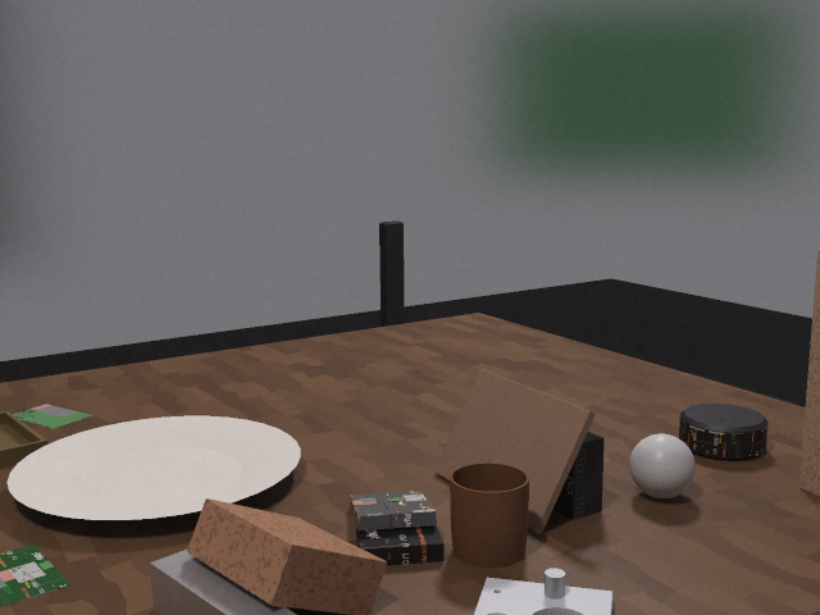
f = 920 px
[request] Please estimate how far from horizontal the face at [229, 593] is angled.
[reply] ~0°
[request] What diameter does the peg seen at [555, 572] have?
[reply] ~1.4cm
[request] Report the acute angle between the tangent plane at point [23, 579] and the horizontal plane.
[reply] ~0°
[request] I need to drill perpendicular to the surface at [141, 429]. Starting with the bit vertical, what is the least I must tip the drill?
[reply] ~17°
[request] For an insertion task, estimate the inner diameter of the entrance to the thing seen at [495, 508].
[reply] ~5.7cm
